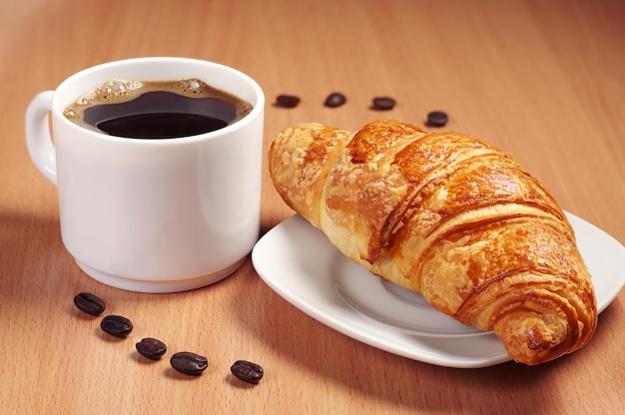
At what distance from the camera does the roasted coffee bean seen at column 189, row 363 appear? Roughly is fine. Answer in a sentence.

The camera sees the roasted coffee bean seen at column 189, row 363 at a depth of 48 centimeters.

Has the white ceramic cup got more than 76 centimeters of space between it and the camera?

no

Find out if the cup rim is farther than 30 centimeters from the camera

yes

